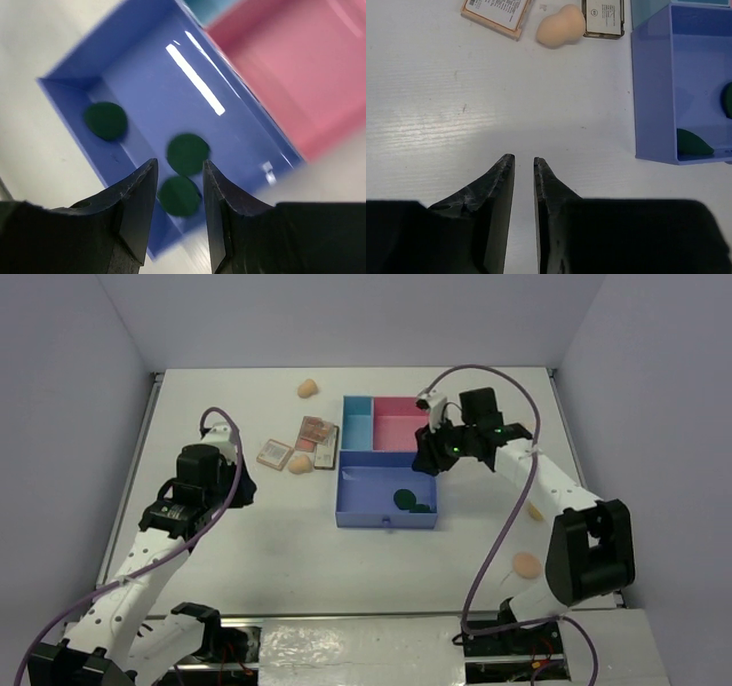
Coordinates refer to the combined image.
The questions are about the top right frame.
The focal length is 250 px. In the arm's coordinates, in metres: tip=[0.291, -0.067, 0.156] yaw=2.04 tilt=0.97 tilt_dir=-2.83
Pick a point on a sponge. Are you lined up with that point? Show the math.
Sponge: at (560, 26)
Where the gripper would land, going straight down: (500, 155)
Error right in the picture ≈ 0.058 m
Error up in the picture ≈ 0.141 m
Picture right, in the arm's axes = (cos(yaw), sin(yaw)) = (cos(2.04), sin(2.04)) = (-0.452, 0.892)
Picture up, in the arm's axes = (-sin(yaw), cos(yaw)) = (-0.892, -0.452)
Move = error right × picture right + error up × picture up = 0.058 × (-0.452, 0.892) + 0.141 × (-0.892, -0.452) = (-0.152, -0.012) m
New position = tip + move = (0.291, -0.067) + (-0.152, -0.012) = (0.139, -0.079) m
Distance to move = √((-0.152)² + (-0.012)²) = 0.152 m
Lined up (within 0.02 m)? 0.152 ≥ 0.02, so no
